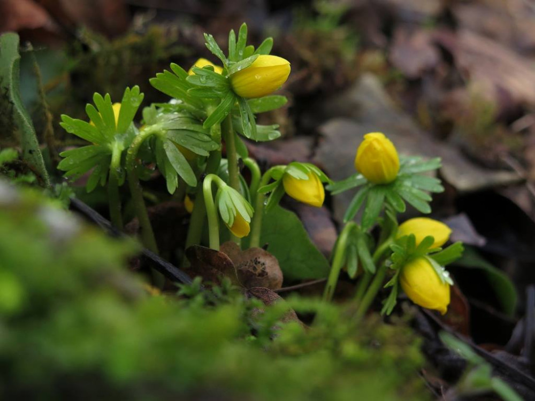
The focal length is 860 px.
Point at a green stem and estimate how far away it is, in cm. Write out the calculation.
Pixel: (199, 198)
Edge pixels: (184, 265), (215, 107)
Span in the image = sqrt((215 - 184)^2 + (265 - 107)^2) = 161 px
Physical span: about 4.9 cm
Distance = focal length * physical span / span in the image = 860 * 4.9 / 161 = 26.2 cm
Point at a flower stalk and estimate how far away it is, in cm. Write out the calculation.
Pixel: (139, 190)
Edge pixels: (140, 131), (148, 249)
Span in the image = sqrt((148 - 140)^2 + (249 - 131)^2) = 118 px
Physical span: about 3.6 cm
Distance = focal length * physical span / span in the image = 860 * 3.6 / 118 = 26.2 cm
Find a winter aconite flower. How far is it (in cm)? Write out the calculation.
Pixel: (261, 77)
Edge pixels: (232, 89), (289, 63)
Span in the image = sqrt((289 - 232)^2 + (89 - 63)^2) = 63 px
Physical span: about 1.8 cm
Distance = focal length * physical span / span in the image = 860 * 1.8 / 63 = 24.6 cm
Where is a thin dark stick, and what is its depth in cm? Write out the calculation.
Pixel: (146, 253)
Edge pixels: (70, 199), (189, 283)
Span in the image = sqrt((189 - 70)^2 + (283 - 199)^2) = 146 px
Physical span: about 4.1 cm
Distance = focal length * physical span / span in the image = 860 * 4.1 / 146 = 24.2 cm
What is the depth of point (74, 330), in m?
0.153
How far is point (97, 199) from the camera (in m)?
0.282
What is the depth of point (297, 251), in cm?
28.3
